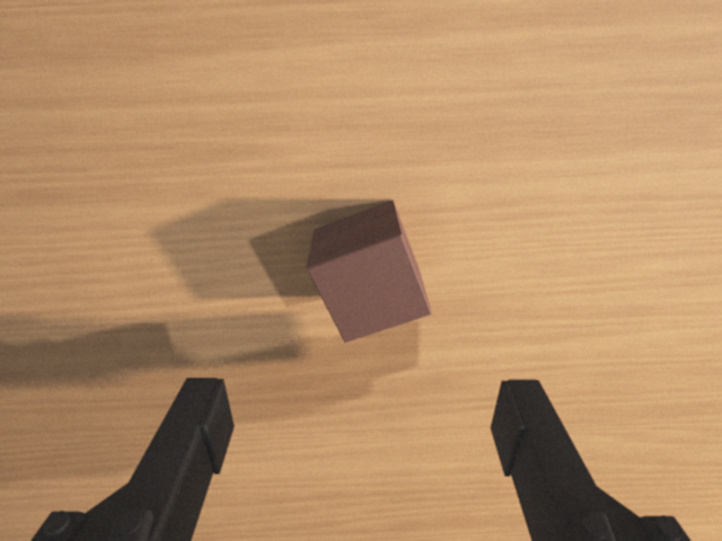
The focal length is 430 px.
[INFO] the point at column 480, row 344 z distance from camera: 17.1 cm
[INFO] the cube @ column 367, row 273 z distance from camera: 12.2 cm
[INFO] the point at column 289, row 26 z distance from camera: 11.8 cm
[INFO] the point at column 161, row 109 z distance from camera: 12.7 cm
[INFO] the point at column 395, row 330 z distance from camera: 16.7 cm
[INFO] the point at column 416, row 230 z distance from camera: 14.7 cm
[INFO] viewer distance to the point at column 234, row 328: 16.5 cm
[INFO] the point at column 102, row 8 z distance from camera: 11.5 cm
